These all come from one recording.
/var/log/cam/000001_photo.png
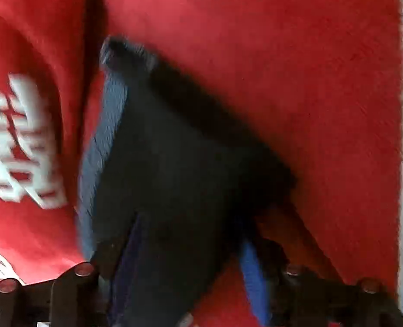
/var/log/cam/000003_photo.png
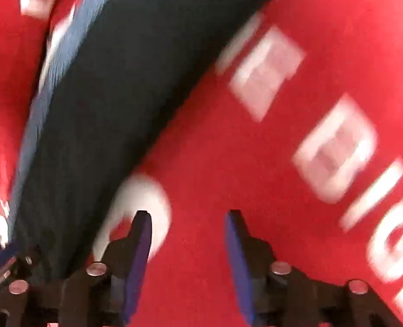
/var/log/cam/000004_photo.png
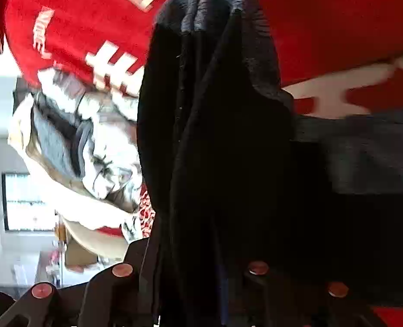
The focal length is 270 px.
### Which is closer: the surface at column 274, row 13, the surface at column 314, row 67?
The surface at column 274, row 13.

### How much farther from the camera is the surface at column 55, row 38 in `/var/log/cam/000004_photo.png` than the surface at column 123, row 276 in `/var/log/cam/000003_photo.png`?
37.2cm.

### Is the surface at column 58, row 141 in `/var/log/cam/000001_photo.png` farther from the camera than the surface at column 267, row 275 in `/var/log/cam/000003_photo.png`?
Yes.

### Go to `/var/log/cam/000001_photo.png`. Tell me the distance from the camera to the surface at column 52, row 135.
Around 25.8cm.

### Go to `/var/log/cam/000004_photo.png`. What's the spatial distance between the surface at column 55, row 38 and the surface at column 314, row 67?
Around 49.4cm.

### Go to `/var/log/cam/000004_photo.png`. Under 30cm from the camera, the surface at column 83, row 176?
No.

